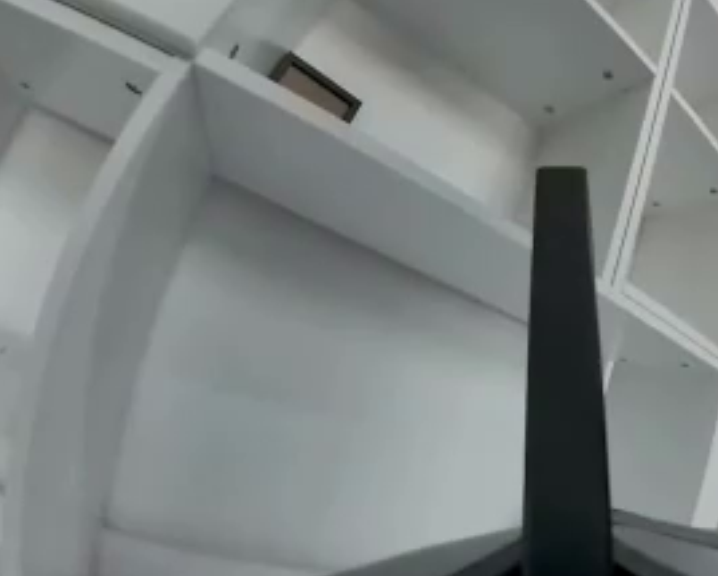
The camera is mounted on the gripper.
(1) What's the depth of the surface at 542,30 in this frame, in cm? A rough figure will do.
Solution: 44 centimeters.
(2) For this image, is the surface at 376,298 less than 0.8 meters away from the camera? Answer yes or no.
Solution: Yes.
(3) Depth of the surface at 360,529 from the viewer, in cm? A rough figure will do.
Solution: 53 centimeters.
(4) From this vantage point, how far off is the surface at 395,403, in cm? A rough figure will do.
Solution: 56 centimeters.
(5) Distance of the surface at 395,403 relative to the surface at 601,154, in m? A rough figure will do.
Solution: 0.44 meters.
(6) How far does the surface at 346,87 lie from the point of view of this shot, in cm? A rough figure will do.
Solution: 56 centimeters.
